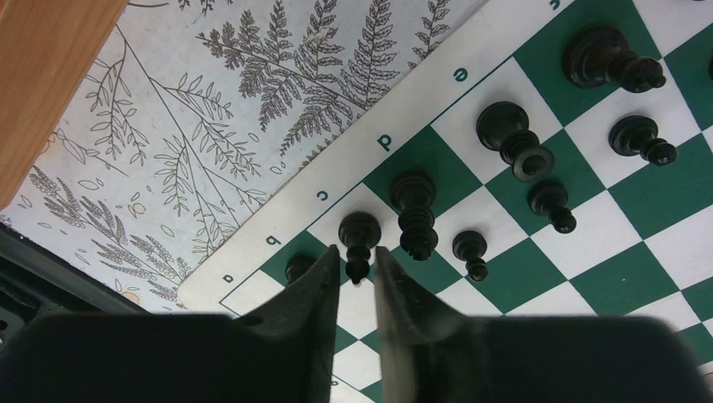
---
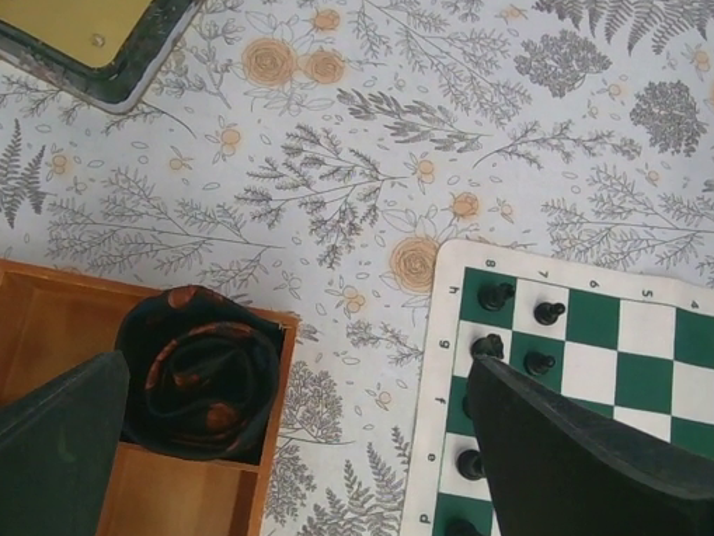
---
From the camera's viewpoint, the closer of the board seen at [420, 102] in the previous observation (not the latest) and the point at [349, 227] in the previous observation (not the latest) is the board seen at [420, 102] in the previous observation (not the latest).
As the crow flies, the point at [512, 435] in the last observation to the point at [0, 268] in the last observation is 313 millimeters.
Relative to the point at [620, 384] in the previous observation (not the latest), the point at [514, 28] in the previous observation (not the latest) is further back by 94 millimeters.
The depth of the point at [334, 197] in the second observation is 418 millimeters.
